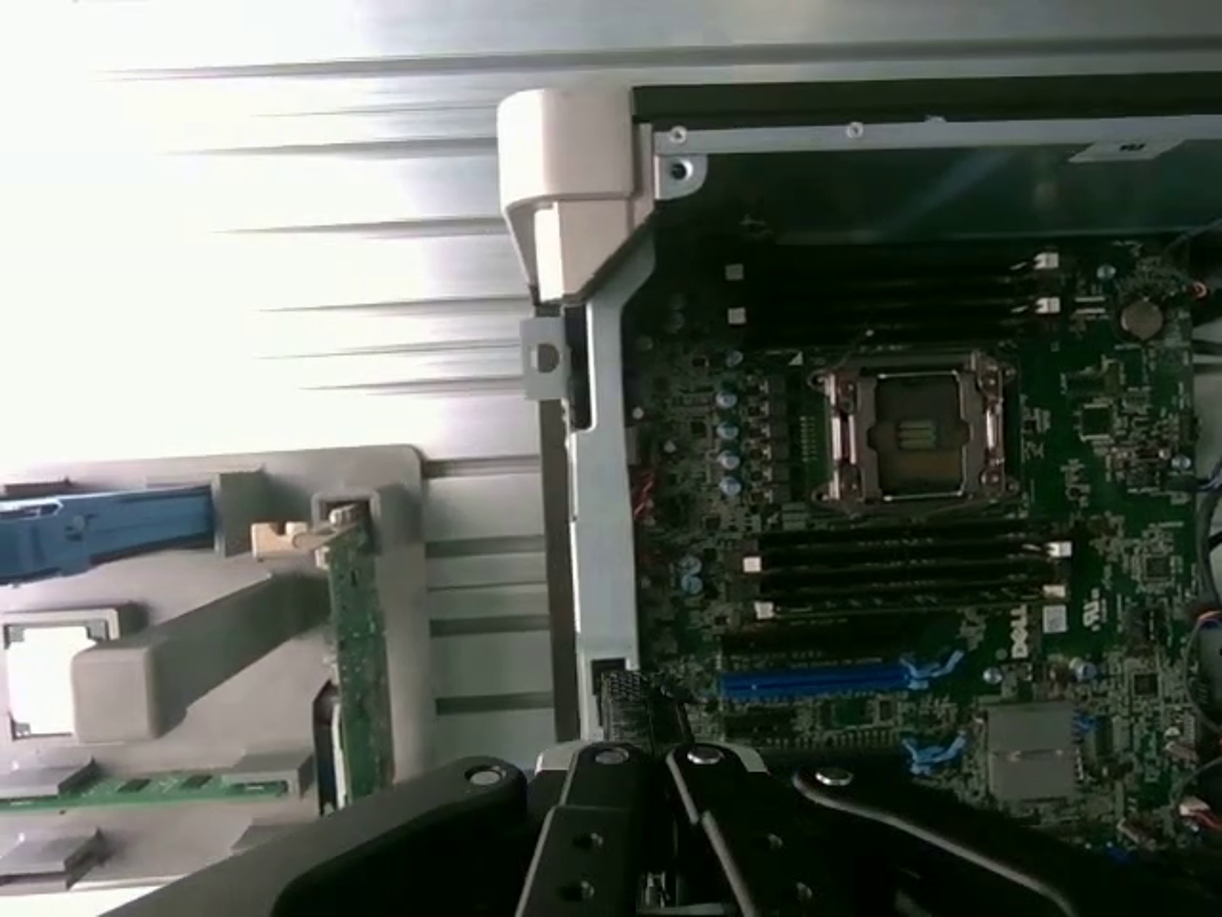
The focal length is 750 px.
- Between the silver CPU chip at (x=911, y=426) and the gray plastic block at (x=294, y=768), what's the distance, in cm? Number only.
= 33.4
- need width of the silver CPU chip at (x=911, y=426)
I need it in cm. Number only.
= 8.6
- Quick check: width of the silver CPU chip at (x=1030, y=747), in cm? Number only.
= 4.3
